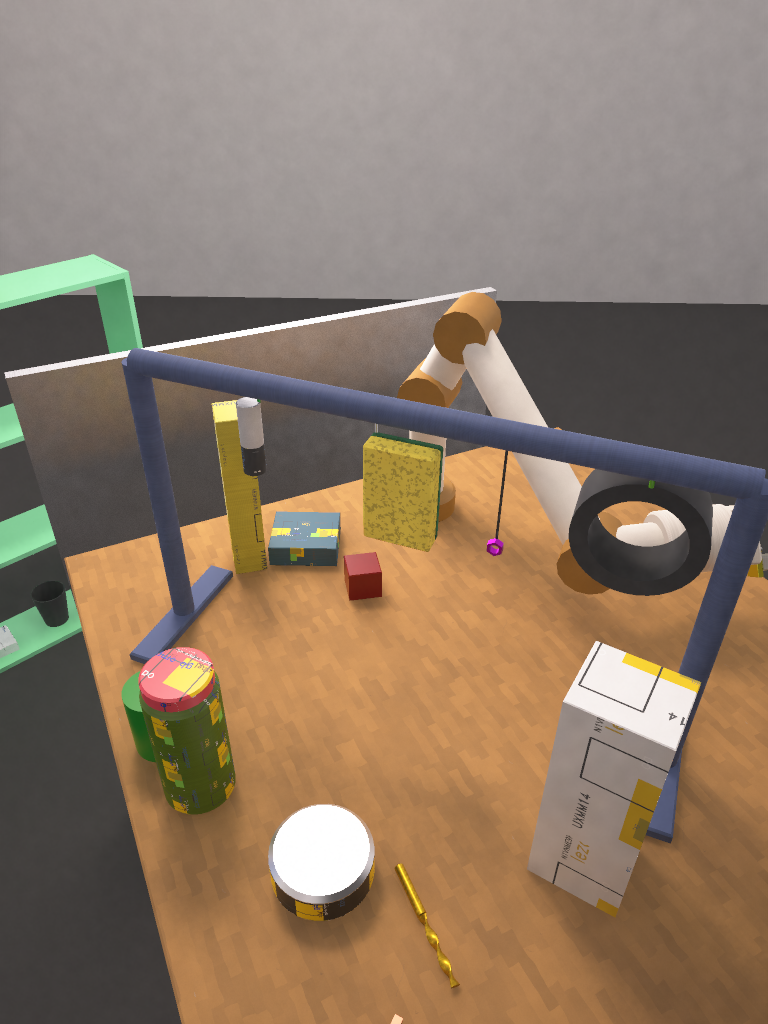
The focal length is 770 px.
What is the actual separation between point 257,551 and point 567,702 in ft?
1.65

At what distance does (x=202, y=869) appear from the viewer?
2.082 ft

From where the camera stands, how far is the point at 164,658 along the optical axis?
0.62m

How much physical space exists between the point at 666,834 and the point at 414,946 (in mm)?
233

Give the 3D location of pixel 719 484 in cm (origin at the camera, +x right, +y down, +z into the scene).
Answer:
(23.3, -1.9, 53.4)

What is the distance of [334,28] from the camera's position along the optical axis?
3.31 meters

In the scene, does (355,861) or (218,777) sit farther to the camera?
(218,777)

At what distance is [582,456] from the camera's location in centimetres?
56.2

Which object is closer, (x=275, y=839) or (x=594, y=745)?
(x=594, y=745)

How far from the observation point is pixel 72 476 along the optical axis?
114.9 centimetres

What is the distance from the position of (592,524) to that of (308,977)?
41.0 cm

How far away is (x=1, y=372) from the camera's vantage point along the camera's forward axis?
10.734 ft

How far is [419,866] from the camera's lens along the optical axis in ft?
2.09

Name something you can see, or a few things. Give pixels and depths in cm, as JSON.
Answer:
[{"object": "can", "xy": [321, 862], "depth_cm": 60.4}]

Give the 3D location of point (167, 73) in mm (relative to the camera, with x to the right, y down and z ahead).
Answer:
(-965, -1955, 3422)

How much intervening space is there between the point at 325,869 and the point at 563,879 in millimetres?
191

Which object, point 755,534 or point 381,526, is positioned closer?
point 755,534

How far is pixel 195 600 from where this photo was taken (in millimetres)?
882
